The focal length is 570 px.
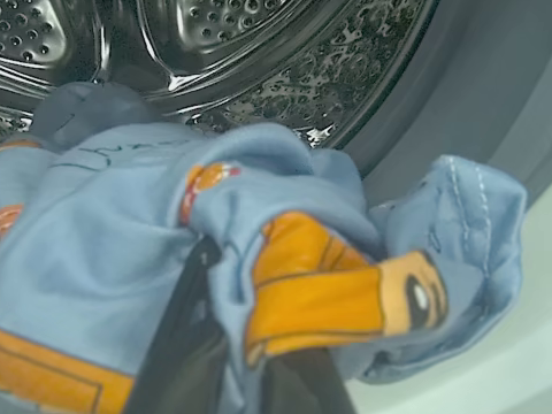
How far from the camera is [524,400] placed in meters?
0.247

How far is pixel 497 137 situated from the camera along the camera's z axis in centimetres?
15.0

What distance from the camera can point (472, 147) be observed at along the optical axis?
0.159m

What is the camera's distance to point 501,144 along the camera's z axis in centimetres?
15.1

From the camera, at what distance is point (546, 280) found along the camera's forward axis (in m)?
0.211

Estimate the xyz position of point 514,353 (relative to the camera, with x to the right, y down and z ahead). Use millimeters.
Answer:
(100, 62, 241)

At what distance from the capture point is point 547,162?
16.3cm

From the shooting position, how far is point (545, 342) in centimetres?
23.3

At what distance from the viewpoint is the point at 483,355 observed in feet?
0.821

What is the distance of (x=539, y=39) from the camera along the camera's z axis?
13.1 cm
